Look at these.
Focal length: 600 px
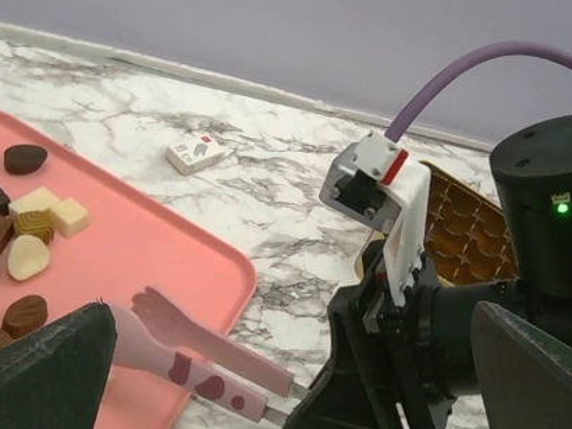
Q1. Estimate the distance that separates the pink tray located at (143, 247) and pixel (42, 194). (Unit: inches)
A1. about 3.7 inches

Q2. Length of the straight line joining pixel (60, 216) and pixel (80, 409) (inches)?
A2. about 15.9 inches

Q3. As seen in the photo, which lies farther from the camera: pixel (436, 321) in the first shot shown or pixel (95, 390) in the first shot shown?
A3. pixel (436, 321) in the first shot shown

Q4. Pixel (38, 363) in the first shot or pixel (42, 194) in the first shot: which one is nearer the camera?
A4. pixel (38, 363) in the first shot

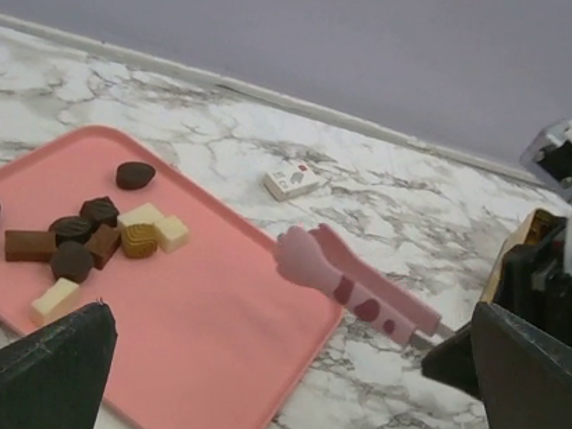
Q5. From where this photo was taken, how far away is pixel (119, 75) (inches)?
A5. about 27.0 inches

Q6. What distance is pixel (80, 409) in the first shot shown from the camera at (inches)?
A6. about 5.0 inches

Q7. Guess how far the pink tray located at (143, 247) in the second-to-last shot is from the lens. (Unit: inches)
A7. about 21.0 inches

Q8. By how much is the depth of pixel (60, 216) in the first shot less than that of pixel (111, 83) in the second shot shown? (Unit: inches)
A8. 6.7 inches

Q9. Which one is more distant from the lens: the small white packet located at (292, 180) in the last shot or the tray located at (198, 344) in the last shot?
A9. the small white packet

